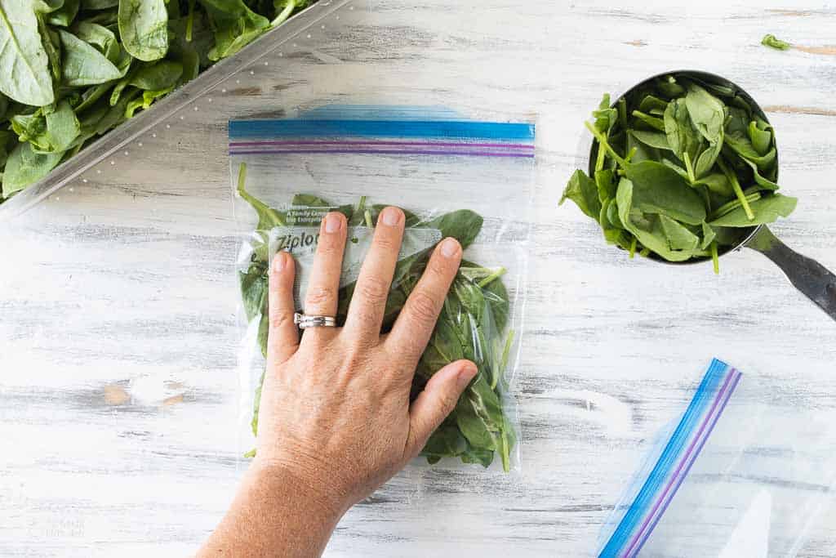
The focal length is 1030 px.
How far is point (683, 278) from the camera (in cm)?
59.9
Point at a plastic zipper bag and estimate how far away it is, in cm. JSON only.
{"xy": [434, 210], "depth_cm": 59.7}
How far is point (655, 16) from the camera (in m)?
0.589
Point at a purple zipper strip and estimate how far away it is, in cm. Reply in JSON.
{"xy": [372, 142], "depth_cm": 59.8}
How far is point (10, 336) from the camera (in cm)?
62.0
